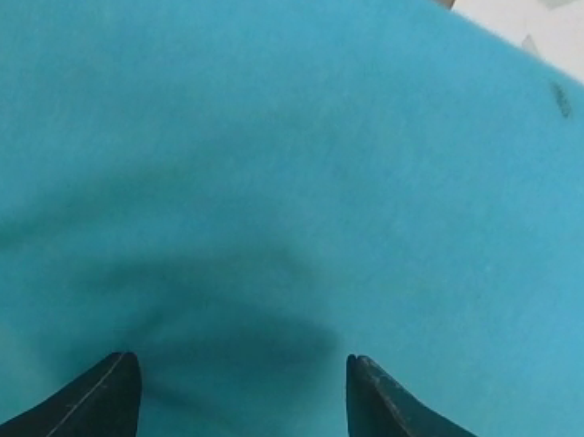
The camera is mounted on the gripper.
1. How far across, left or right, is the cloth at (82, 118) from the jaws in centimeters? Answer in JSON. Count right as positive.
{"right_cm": -3.5}
